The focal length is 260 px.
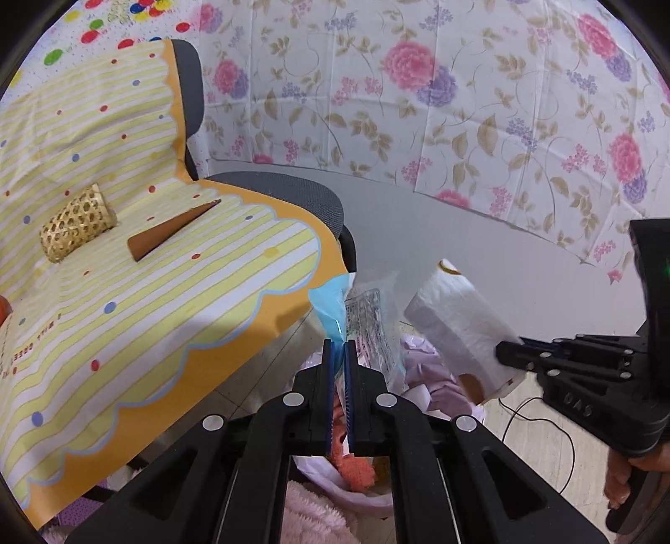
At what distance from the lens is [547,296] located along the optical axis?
19.13 inches

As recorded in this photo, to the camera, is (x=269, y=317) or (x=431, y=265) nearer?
(x=269, y=317)

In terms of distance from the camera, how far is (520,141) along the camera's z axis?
33.9 cm

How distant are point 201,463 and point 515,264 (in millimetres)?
636

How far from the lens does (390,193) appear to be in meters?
0.542

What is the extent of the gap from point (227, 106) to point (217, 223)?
549 mm

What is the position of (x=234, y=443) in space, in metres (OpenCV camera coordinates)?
(-0.032, 0.049, 0.064)

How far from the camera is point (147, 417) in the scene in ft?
0.422

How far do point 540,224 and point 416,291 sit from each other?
0.372 meters

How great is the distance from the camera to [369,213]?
1.959ft

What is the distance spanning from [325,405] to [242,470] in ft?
0.122

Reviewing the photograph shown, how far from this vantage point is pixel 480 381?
0.176 m

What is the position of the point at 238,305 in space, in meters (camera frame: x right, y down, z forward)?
(-0.078, 0.016, 0.193)

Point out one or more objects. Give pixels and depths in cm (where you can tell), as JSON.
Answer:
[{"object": "yellow striped cloth", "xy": [147, 293], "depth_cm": 18.1}, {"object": "clear plastic wrapper", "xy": [373, 327]}, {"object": "floral sheet", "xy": [461, 105], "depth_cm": 35.5}, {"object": "woven basket cup", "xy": [78, 228]}, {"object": "office chair", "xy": [293, 193], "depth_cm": 31.4}, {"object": "brown cone", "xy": [168, 234], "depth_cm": 24.9}]

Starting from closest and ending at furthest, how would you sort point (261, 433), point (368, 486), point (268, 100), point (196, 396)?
point (261, 433) → point (196, 396) → point (368, 486) → point (268, 100)

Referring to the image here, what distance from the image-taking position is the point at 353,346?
0.375 ft

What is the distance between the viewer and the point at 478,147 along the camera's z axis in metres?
0.392

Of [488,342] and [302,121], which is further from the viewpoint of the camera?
[302,121]
